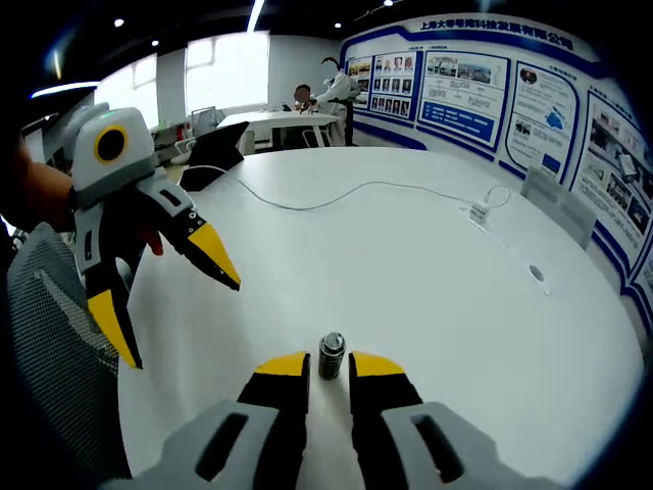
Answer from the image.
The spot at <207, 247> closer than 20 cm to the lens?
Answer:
yes
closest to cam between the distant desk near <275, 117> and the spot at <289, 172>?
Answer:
The spot at <289, 172>, by the look of it.
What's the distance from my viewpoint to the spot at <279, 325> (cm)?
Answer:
The spot at <279, 325> sits about 18.2 cm away.
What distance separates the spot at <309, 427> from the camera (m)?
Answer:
The spot at <309, 427> sits about 0.115 m away.
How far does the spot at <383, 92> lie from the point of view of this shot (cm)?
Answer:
About 263.2 cm from the camera.
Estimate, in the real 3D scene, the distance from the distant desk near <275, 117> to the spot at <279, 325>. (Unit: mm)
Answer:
About 2157 mm.
